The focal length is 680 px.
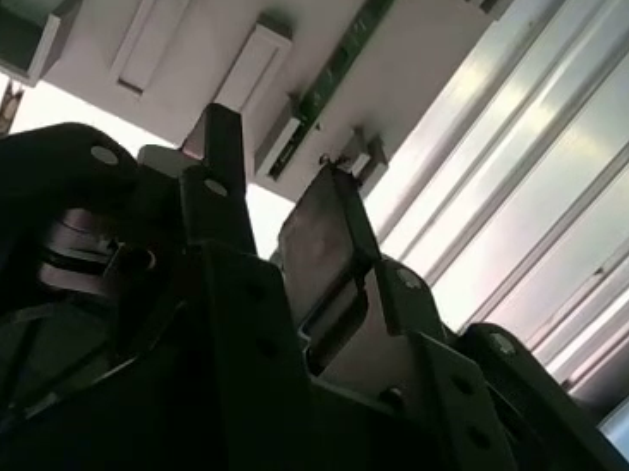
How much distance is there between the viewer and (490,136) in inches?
13.44

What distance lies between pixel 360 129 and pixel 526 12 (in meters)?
0.088

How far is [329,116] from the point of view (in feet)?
1.052

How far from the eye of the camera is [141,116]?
0.313 metres

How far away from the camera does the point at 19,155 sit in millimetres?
94

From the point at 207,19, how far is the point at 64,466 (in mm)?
256

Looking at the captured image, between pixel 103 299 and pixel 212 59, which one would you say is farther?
pixel 212 59

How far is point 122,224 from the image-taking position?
0.102 m

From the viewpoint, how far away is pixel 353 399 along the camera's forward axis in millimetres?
92

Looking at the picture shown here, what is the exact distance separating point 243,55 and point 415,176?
11.1 cm

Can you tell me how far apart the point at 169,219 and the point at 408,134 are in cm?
23.5

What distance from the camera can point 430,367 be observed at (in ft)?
0.318

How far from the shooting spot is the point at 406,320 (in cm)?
11.4

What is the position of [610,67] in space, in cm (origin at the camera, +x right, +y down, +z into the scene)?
(13.4, -7.7, 32.5)

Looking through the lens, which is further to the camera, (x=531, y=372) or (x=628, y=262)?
(x=628, y=262)

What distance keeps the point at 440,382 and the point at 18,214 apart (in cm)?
6.1

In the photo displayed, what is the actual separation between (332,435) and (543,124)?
28.7 centimetres

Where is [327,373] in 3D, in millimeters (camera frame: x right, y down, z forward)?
(2, 24, 123)

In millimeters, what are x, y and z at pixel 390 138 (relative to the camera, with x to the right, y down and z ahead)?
(36, -47, 330)

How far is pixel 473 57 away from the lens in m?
0.318

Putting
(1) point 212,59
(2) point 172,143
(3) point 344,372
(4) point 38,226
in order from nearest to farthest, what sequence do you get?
(4) point 38,226 < (3) point 344,372 < (1) point 212,59 < (2) point 172,143

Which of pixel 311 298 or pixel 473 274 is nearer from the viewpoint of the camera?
pixel 311 298

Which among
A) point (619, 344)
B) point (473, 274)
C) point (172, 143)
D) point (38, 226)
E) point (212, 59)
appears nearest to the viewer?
point (38, 226)
